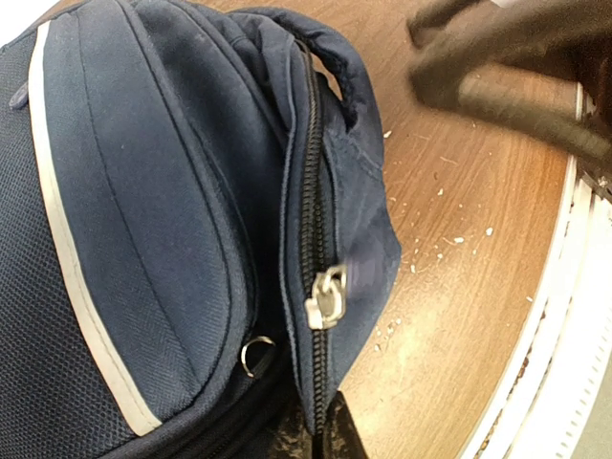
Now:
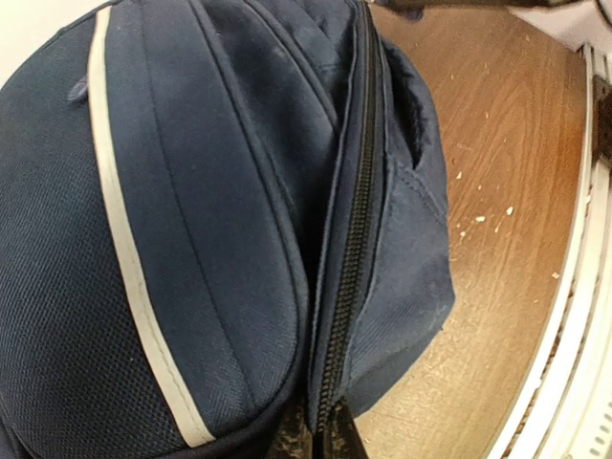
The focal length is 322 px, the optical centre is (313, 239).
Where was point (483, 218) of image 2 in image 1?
[462, 239]
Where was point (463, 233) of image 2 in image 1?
[440, 255]
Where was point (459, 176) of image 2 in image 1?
[441, 192]
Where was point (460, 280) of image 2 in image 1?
[435, 305]
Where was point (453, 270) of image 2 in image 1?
[428, 294]
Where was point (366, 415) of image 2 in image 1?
hidden
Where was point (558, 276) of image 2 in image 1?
[532, 301]
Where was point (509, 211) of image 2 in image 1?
[488, 232]
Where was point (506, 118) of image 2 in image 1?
[493, 128]
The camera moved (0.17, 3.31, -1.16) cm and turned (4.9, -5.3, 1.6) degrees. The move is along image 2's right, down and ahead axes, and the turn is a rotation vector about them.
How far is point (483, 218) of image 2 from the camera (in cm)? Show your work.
In image 1: (462, 239)
Lens distortion: too large to triangulate
Depth ≈ 23.4 cm
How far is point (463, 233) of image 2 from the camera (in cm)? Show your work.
In image 1: (440, 255)
Lens distortion: too large to triangulate
Depth ≈ 23.0 cm
